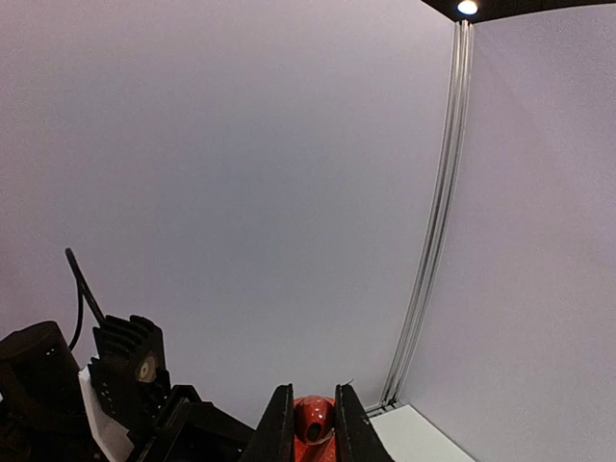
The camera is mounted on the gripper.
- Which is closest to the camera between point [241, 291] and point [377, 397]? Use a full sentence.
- Of point [241, 291] and point [377, 397], the camera is closer to point [241, 291].
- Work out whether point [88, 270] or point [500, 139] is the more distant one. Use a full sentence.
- In this photo, of point [88, 270] and point [500, 139], the more distant one is point [500, 139].
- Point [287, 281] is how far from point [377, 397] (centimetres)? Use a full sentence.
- The distance of point [377, 397] from point [287, 281] is about 47.3cm.
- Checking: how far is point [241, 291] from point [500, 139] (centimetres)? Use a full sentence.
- The segment joining point [241, 291] and point [500, 139] has a length of 56.8cm.
